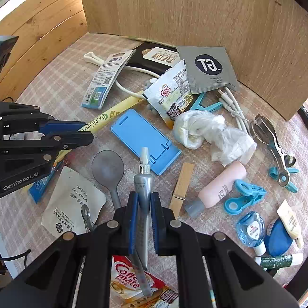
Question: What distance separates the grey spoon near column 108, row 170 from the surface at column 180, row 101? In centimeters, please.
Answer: about 11.2 cm

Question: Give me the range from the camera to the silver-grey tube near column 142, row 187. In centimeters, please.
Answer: about 11.3 cm

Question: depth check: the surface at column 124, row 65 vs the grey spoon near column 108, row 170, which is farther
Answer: the surface at column 124, row 65

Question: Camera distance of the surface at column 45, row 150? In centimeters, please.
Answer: about 9.8 cm

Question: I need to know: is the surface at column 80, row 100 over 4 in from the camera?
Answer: yes

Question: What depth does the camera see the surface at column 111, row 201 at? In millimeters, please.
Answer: about 148 mm

